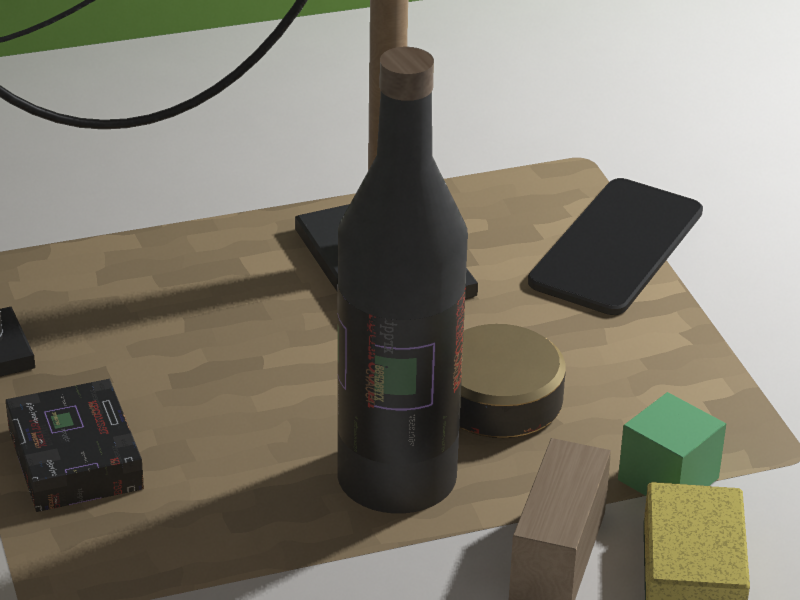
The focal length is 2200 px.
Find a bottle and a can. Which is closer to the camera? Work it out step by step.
Bottle: at (401, 308), depth ≈ 127.0 cm
Can: at (509, 381), depth ≈ 141.6 cm
Compare the depths: 127.0 < 141.6
Answer: bottle
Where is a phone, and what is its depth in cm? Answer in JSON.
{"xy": [615, 246], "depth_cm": 158.8}
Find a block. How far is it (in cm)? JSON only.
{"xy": [559, 522], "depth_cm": 128.3}
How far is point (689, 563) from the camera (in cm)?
128.3
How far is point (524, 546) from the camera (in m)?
1.275
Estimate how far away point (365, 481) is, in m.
1.356
